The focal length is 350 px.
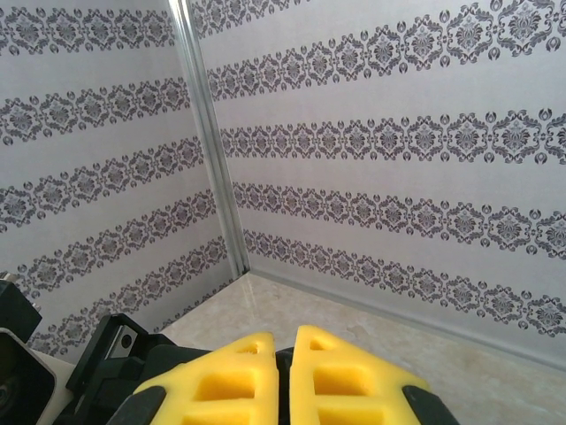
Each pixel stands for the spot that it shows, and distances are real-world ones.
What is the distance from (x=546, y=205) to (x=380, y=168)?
244 mm

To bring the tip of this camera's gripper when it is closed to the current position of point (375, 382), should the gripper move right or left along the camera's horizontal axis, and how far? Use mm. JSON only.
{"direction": "right", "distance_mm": 17}

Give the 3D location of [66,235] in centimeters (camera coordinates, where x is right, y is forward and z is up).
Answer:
(-41.3, 65.9, -3.6)

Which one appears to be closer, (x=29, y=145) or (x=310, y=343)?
(x=310, y=343)

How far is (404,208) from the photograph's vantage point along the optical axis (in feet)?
1.989

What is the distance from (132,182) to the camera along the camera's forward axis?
0.740 meters

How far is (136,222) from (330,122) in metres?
0.464

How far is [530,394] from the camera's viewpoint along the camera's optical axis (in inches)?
18.84

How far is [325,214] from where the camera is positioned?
73.3cm

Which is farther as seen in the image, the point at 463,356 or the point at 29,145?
the point at 29,145

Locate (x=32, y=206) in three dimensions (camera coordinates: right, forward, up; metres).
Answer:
(-0.445, 0.610, 0.017)

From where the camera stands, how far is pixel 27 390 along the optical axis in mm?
174

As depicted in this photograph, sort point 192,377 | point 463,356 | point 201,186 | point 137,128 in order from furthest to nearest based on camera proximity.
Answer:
point 201,186
point 137,128
point 463,356
point 192,377

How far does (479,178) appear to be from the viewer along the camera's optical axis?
1.664ft

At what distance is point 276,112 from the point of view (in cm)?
71.6

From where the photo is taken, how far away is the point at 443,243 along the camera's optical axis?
1.907ft

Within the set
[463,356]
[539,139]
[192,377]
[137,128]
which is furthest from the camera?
[137,128]

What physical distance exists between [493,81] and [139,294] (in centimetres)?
77.4

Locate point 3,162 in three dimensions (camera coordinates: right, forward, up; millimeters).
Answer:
(-464, 572, 89)

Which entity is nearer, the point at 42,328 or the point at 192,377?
the point at 192,377

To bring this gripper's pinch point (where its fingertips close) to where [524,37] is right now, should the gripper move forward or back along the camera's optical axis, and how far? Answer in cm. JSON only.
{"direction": "forward", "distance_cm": 32.2}

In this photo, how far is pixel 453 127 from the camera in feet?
1.659

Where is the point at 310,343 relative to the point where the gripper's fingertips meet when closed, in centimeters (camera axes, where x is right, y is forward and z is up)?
(0.6, -1.1, 0.5)

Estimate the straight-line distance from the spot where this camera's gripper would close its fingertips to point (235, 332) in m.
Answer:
0.659

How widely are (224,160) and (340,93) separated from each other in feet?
1.239

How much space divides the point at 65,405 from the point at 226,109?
2.347 ft

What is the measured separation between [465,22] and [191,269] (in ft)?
2.455
